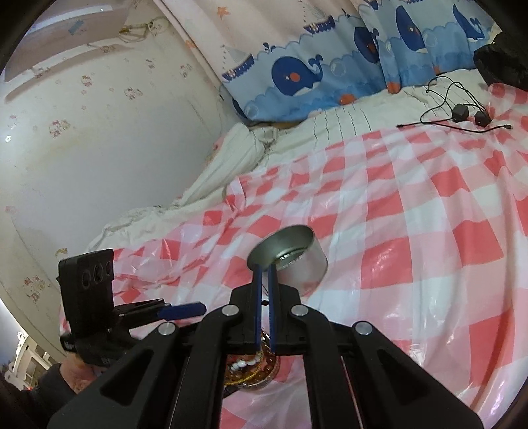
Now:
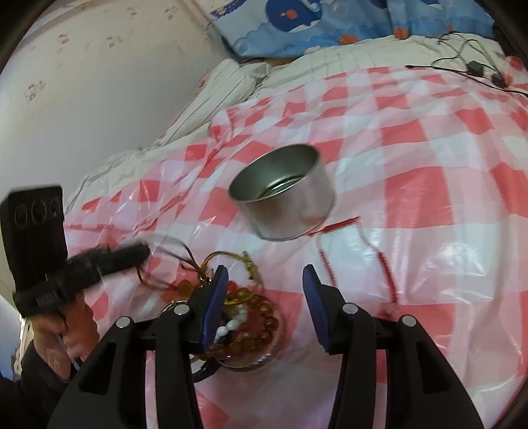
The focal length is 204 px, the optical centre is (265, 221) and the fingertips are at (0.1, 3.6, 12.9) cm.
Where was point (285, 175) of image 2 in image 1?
[290, 247]
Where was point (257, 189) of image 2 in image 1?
[268, 259]
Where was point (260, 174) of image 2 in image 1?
[271, 247]
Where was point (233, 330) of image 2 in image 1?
[249, 364]
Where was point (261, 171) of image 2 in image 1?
[271, 245]
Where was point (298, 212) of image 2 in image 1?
[299, 279]
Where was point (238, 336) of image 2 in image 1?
[252, 369]
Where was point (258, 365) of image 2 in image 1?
[262, 384]
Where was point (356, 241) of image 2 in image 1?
[339, 299]
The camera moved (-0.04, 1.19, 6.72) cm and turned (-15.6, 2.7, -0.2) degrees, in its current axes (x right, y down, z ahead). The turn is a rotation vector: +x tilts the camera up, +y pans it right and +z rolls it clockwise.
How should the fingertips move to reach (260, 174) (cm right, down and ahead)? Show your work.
Same point in image 1: (271, 247)
Lens distortion: too large to triangulate
Depth: about 23.8 cm
Right of the camera: about -0.6 cm
Down from the camera: about -5.7 cm
Offset = (right, down, depth) - fingertips = (-0.6, -5.7, 23.8) - (0.1, 3.6, 12.9) = (-0.7, -9.3, 10.9) cm
Between the fingers? no
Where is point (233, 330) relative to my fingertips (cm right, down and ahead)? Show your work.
Same point in image 1: (249, 364)
Lens distortion: too large to triangulate
Depth: about 13.6 cm
Right of the camera: about -2.4 cm
Down from the camera: about 8.1 cm
Offset = (right, down, depth) - fingertips = (-2.4, 8.1, 13.6) - (0.1, 3.6, 12.9) = (-2.5, 4.5, 0.7) cm
Between the fingers? no
